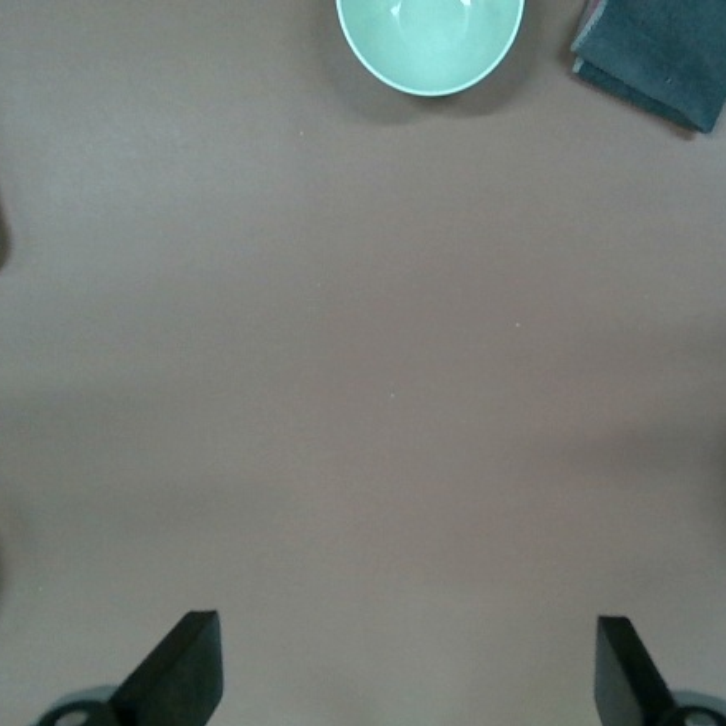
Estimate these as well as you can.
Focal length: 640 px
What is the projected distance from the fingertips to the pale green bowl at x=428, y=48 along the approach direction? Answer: roughly 12.7 in
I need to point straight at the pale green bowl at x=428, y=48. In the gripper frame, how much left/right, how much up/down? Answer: left: 0.2 in, up: 10.8 in
